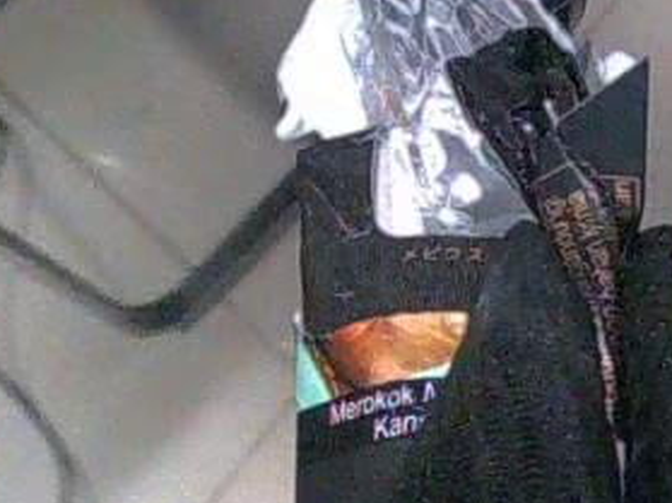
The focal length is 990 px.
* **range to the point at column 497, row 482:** 0.063 m
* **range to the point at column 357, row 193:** 0.123 m
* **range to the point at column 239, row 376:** 0.783 m
